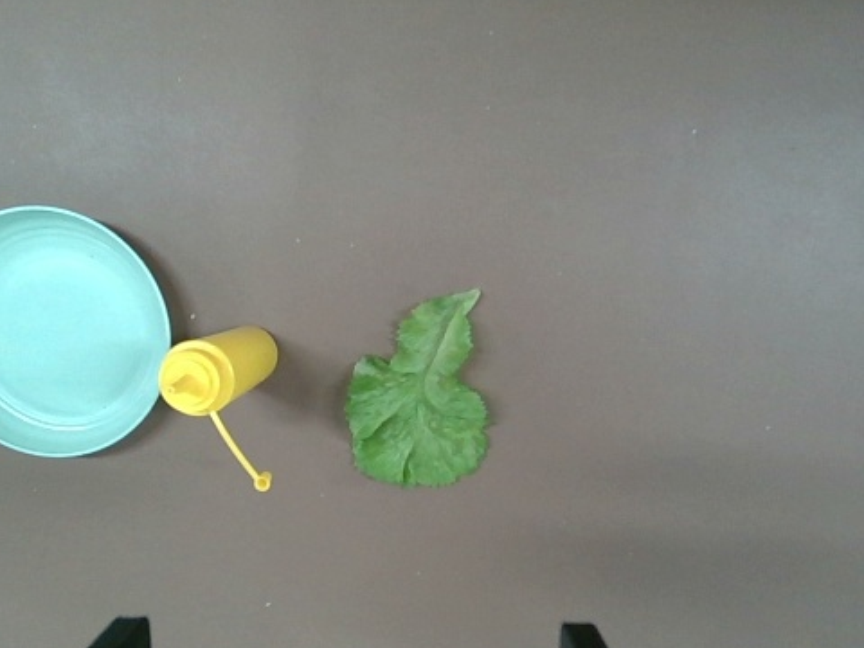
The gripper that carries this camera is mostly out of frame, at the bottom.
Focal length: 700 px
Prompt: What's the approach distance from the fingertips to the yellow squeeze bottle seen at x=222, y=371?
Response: approx. 10.5 in

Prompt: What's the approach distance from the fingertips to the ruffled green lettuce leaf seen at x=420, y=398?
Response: approx. 15.7 in

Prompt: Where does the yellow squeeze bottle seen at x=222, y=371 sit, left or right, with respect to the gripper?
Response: left

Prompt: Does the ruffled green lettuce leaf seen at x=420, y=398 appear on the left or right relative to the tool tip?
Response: right

